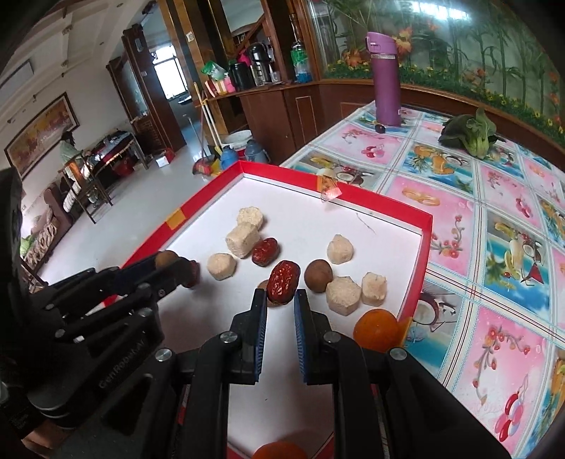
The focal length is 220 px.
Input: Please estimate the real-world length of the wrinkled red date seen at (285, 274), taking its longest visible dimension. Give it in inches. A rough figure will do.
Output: 1 inch
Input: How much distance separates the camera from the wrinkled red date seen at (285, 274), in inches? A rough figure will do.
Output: 5 inches
